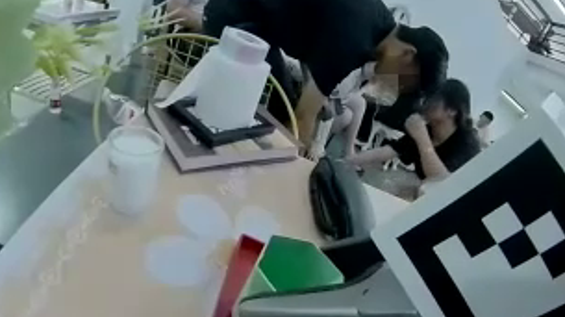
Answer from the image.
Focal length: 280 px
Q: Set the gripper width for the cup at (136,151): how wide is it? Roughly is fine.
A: 5 cm
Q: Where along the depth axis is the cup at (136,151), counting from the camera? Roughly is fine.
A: 25 cm
